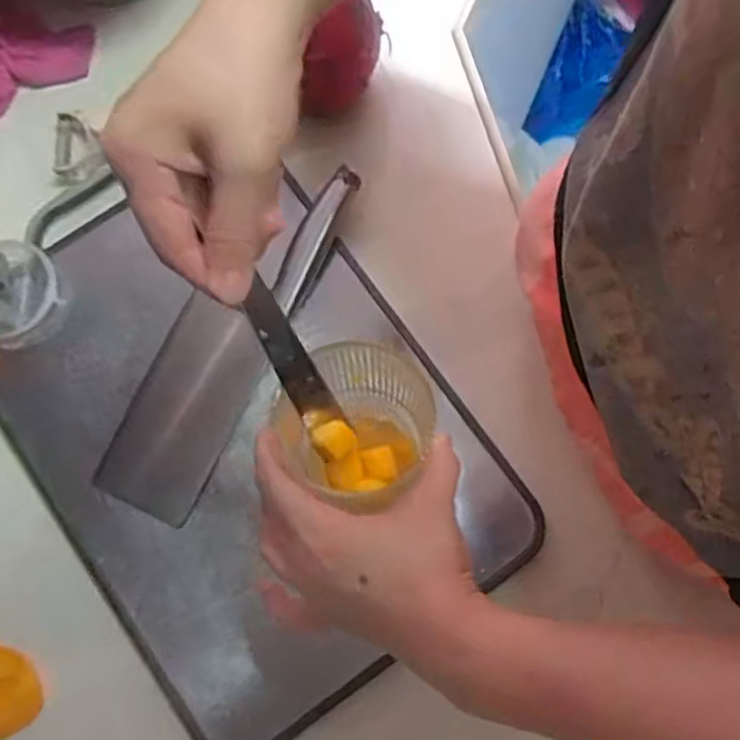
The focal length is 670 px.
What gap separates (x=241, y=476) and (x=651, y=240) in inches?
13.65

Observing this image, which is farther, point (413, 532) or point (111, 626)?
point (111, 626)

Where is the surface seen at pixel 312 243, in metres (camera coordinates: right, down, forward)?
(-0.043, -0.098, 0.563)

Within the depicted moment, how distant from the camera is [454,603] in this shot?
300 mm

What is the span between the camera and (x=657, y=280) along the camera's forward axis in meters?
0.304

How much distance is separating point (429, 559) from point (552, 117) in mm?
1420

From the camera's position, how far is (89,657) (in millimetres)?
523

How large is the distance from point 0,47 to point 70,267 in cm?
21.9

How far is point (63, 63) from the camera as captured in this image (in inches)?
26.72

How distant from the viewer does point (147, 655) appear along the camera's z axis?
483 mm

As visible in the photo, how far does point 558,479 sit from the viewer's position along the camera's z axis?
0.505 m

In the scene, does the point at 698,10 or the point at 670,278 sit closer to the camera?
the point at 698,10

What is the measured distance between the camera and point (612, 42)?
148.8 centimetres

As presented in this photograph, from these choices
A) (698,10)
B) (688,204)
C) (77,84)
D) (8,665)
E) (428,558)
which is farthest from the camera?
(77,84)

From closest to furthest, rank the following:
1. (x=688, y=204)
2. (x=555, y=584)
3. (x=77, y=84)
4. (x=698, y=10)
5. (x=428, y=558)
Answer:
(x=698, y=10)
(x=688, y=204)
(x=428, y=558)
(x=555, y=584)
(x=77, y=84)

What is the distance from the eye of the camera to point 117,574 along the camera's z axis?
505mm

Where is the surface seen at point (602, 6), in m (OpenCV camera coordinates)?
(0.519, -0.792, 1.530)

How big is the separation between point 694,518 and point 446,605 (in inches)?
5.51

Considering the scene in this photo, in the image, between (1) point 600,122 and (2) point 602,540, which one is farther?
(2) point 602,540

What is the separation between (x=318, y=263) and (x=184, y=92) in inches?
10.90

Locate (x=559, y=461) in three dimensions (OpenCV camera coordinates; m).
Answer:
(0.150, 0.073, 0.509)

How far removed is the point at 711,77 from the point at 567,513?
33.8 centimetres

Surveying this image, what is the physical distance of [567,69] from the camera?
1.496m
